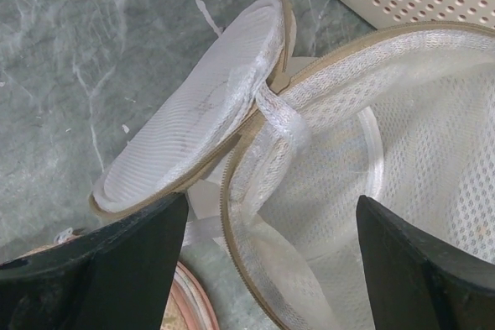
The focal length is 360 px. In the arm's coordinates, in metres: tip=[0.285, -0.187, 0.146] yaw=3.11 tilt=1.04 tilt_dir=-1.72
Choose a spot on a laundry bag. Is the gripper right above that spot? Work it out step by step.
Laundry bag: at (258, 135)
Where the gripper would land: (243, 204)
Offset right in the picture ≈ -0.007 m, ignoring height (the point only appears right of the landing spot because of the viewpoint)
Offset up in the picture ≈ 0.025 m
Picture right, in the arm's axes = (cos(yaw), sin(yaw)) = (cos(3.11), sin(3.11)) = (-1.000, 0.032)
Picture up, in the arm's axes = (-sin(yaw), cos(yaw)) = (-0.032, -1.000)
Move = offset right × picture right + offset up × picture up = -0.007 × (-1.000, 0.032) + 0.025 × (-0.032, -1.000) = (0.006, -0.025) m
New position = tip + move = (0.285, -0.187) + (0.006, -0.025) = (0.291, -0.212) m
Length of the move = √(0.006² + (-0.025)²) = 0.026 m
Lined up (within 0.02 m)? 0.026 ≥ 0.02, so no
